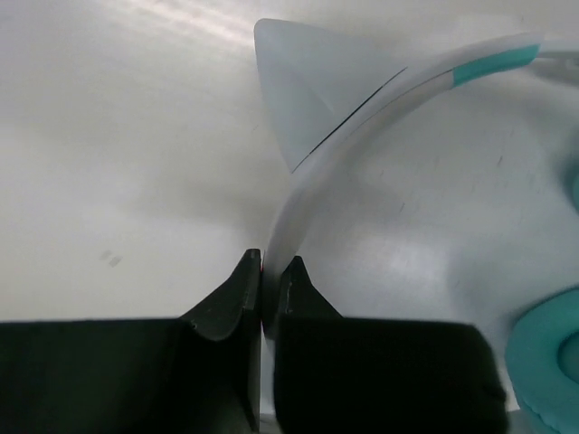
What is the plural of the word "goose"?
Geese
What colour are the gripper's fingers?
Black
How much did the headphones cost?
I can't tell the price from the photo.
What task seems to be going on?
Grasping or picking up headphones
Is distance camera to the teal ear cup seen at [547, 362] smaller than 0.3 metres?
Yes.
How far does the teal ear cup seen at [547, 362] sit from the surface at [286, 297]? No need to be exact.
0.13 metres.
